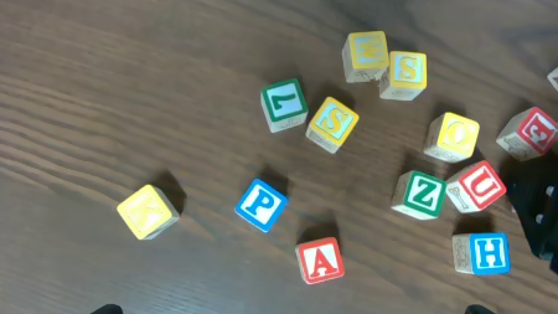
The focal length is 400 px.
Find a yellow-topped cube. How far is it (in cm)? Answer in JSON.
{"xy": [365, 51], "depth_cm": 32.3}
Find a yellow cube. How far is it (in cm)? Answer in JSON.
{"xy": [146, 211], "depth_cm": 29.6}
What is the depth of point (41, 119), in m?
0.330
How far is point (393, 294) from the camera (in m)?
0.329
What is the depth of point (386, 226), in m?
0.336
